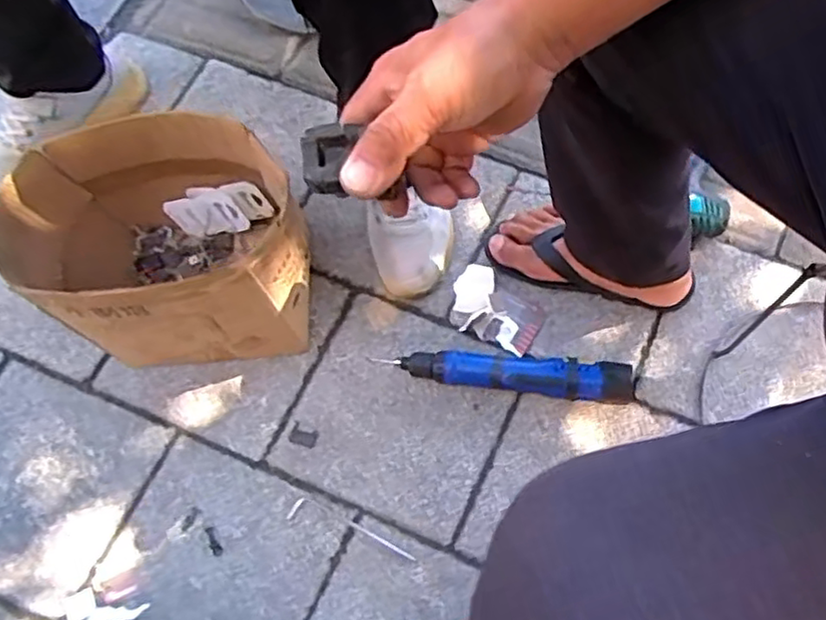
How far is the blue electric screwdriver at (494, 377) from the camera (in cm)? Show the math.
Edges: (383, 362), (635, 381)
Physical size parallel to the image plane ≈ 30.6 cm
Size in pixels = √((635 − 383)² + (381 − 362)²) = 253 px
Focal length ≈ 660 px
Depth = focal length × physical size ÷ size in pixels = 660 × 30.6 ÷ 253 = 79.8 cm
